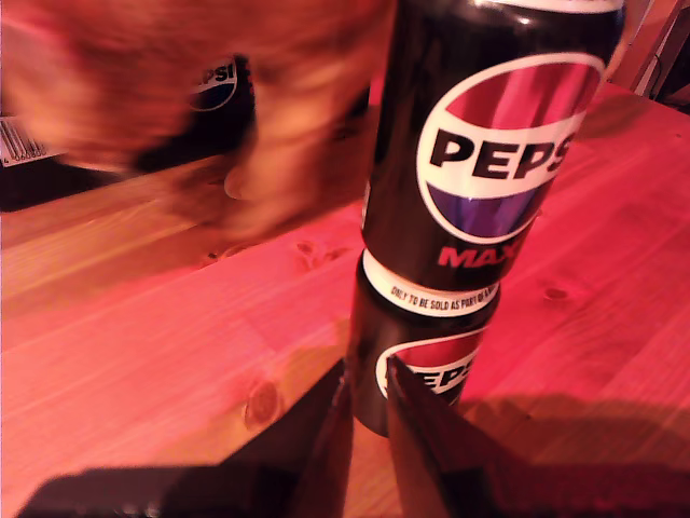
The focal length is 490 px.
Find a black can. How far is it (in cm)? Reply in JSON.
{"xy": [494, 80], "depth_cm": 12.3}
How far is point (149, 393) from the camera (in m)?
0.272
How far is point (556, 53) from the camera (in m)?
0.118
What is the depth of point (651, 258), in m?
0.401
